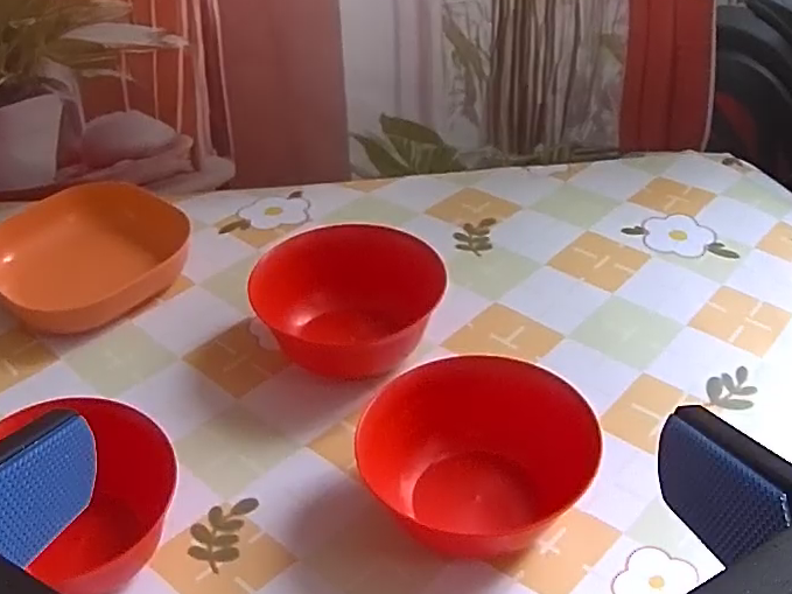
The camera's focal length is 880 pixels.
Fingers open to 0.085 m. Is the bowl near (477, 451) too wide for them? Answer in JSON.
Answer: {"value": true}
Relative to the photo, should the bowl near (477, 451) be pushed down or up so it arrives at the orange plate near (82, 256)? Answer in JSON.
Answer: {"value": "up"}
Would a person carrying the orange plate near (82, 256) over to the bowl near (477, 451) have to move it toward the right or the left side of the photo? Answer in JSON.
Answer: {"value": "right"}
